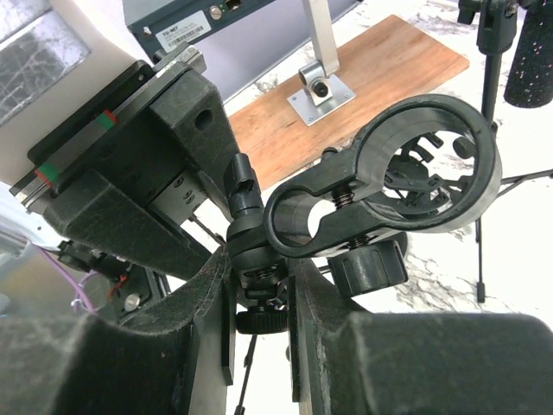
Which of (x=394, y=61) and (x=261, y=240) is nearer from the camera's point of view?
(x=261, y=240)

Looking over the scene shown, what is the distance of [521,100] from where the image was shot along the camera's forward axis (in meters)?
0.302

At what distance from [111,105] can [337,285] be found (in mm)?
95

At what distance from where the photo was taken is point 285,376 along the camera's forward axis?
414mm

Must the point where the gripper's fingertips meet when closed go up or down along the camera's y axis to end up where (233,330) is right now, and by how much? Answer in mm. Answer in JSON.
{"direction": "down", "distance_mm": 23}

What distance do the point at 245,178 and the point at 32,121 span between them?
67 millimetres

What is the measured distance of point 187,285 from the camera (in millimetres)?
98

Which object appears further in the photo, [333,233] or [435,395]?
[333,233]

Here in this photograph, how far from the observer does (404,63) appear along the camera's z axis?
589 millimetres

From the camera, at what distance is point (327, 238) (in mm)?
88

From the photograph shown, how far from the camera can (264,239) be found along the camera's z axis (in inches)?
4.26

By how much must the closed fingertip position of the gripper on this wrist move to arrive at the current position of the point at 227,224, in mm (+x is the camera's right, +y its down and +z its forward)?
(-80, 6, 427)

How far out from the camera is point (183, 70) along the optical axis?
4.52 inches

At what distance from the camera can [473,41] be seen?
0.571m

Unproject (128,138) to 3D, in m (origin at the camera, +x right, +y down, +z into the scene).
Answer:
(-0.051, -0.024, 0.115)

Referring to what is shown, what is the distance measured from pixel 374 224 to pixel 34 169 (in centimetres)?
10.9

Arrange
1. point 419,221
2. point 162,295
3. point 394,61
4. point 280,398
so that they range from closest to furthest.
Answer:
point 419,221
point 280,398
point 162,295
point 394,61

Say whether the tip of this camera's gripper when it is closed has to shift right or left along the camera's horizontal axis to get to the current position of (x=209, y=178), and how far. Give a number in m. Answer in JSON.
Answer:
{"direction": "left", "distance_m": 0.022}

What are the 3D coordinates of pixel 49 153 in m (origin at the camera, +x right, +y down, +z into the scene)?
(-0.073, -0.018, 0.108)

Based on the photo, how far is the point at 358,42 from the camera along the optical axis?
26.30 inches

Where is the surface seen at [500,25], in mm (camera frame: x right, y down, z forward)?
(145, -120, 219)

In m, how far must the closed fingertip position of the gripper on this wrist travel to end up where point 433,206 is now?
0.195

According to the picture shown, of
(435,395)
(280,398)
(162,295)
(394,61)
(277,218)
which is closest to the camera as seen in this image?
(435,395)

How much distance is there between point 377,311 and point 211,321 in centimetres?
36.9

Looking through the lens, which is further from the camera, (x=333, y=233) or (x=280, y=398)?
(x=280, y=398)

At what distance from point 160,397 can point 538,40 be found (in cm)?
34.9
